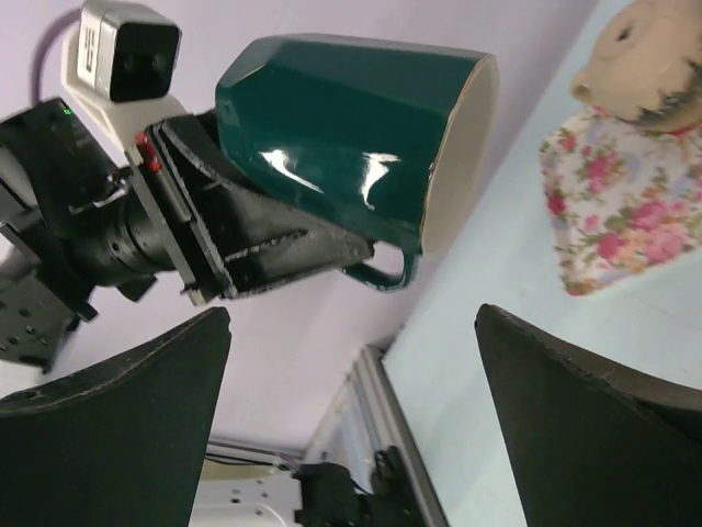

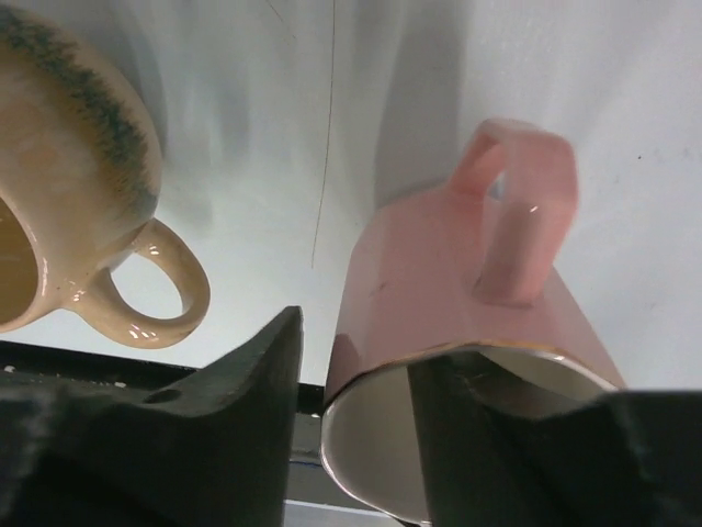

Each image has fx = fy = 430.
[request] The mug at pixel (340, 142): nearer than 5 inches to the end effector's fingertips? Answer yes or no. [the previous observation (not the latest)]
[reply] Yes.
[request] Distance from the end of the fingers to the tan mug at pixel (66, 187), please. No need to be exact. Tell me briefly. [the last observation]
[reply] The distance from the fingertips to the tan mug at pixel (66, 187) is 4 inches.
